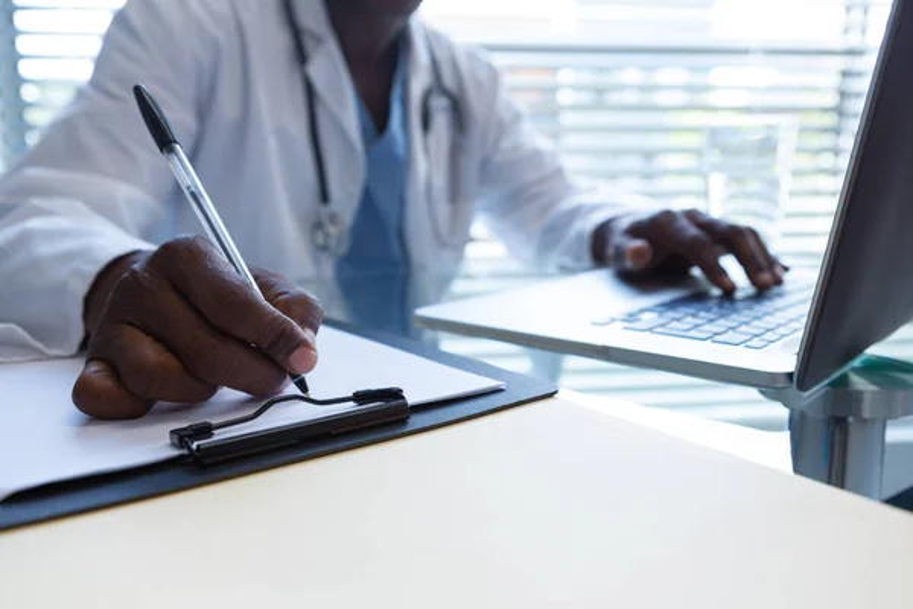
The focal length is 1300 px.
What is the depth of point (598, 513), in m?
0.457
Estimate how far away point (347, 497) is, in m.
0.466
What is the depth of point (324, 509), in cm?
45.9
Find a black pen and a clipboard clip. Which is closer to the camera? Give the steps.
Black pen: at (195, 192), depth: about 57.8 cm
Clipboard clip: at (291, 433), depth: about 49.7 cm
Depths: 49.7 < 57.8
Answer: clipboard clip
